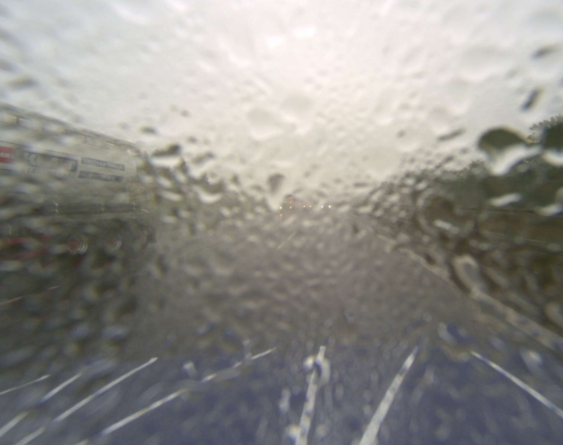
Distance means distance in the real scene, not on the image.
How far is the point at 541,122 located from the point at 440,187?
102 ft

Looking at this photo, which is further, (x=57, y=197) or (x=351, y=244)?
(x=351, y=244)

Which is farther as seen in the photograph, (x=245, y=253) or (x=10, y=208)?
(x=245, y=253)

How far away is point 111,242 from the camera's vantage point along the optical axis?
9570 millimetres

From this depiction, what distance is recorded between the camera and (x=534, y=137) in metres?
35.7

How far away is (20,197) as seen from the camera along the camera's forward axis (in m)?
7.06

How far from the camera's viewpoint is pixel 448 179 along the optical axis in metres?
62.4

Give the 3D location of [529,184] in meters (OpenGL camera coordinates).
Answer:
(35.52, 5.31, -34.92)

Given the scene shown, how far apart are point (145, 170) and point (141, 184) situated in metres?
0.53

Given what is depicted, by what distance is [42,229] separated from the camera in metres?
7.82

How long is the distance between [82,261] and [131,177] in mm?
3159

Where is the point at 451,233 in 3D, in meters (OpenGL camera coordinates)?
(5.29, -0.34, -8.03)

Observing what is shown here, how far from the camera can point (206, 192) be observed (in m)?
52.6

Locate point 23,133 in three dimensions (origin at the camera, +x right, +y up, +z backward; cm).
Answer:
(-569, 206, -726)

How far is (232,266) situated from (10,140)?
538cm

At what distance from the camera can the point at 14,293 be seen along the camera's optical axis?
263 inches

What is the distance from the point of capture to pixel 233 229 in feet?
49.1

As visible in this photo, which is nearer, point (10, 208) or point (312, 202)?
point (10, 208)

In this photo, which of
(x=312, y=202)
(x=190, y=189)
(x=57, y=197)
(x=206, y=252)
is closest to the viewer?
(x=57, y=197)

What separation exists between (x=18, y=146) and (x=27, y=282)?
9.67 feet

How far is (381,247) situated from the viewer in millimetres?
9389

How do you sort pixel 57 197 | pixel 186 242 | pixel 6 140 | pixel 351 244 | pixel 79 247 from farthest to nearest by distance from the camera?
pixel 186 242 > pixel 351 244 > pixel 79 247 > pixel 57 197 > pixel 6 140

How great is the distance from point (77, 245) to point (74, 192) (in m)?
1.43
